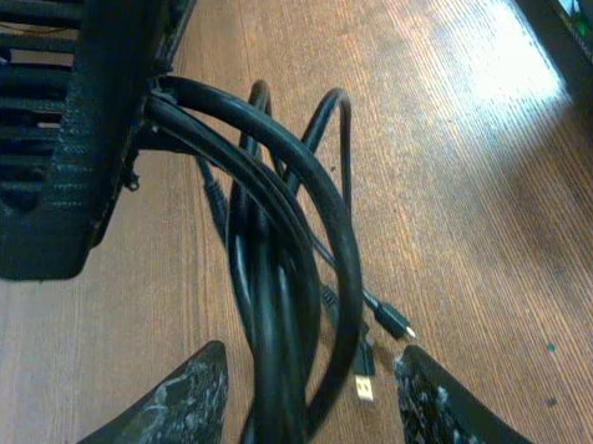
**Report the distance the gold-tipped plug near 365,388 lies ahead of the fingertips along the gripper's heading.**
11.8 centimetres

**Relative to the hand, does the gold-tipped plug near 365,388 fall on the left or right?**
right

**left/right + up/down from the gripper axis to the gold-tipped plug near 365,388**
right 3.0 centimetres, down 14.3 centimetres

